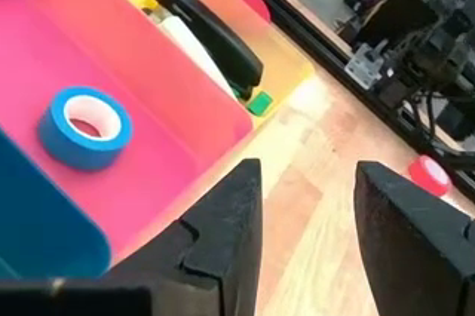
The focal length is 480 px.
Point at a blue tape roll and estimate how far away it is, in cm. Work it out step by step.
Location: (83, 152)
Edge pixels: (49, 106), (119, 151)
Size in the image = √((119 − 49)² + (151 − 106)²) = 83 px
True size ≈ 5.8 cm
Distance from the camera = focal length × true size ÷ size in the image = 480 × 5.8 ÷ 83 = 33.5 cm
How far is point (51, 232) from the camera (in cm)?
25.1
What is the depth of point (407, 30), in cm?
103.1
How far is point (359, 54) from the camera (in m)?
0.855
